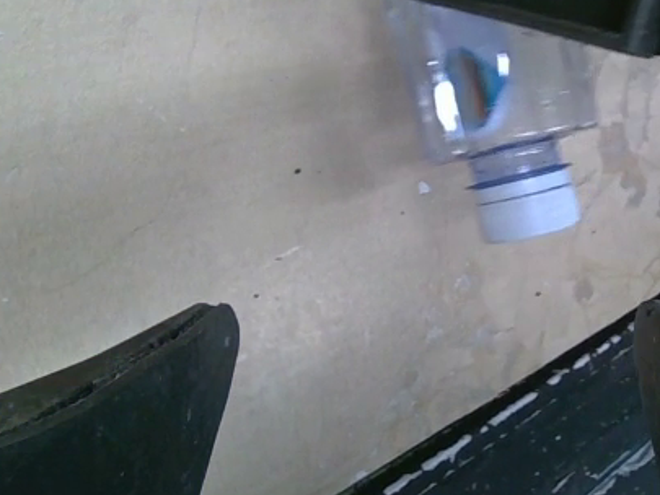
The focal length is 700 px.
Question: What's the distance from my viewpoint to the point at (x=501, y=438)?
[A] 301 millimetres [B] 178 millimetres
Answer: [A]

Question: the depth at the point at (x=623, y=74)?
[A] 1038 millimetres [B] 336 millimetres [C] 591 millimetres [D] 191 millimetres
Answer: [B]

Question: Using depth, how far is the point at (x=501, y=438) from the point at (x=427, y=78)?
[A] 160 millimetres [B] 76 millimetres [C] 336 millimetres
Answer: [A]

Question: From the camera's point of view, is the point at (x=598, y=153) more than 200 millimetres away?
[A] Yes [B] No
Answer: [A]

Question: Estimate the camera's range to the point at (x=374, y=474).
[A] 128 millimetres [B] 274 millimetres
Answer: [B]

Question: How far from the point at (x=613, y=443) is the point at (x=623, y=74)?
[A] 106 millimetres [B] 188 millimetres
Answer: [B]

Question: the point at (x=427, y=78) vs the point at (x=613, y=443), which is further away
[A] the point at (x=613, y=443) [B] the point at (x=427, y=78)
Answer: [A]

